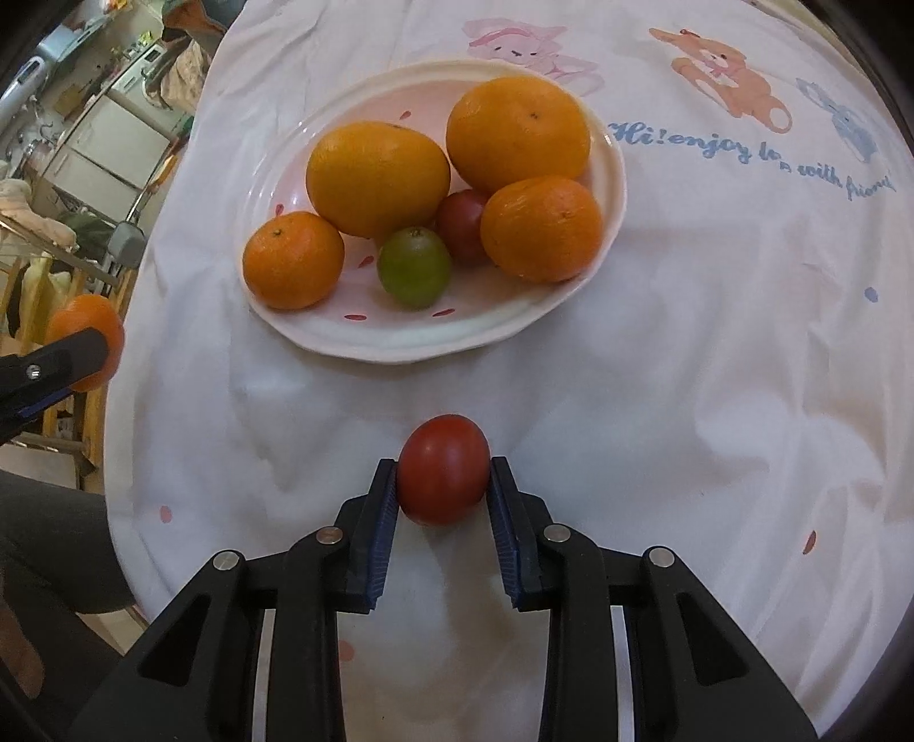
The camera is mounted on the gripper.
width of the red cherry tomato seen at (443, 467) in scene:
3 centimetres
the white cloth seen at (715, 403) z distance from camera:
10 centimetres
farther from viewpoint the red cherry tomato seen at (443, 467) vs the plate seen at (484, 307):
the plate
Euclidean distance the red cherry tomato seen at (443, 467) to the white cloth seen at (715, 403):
10 centimetres
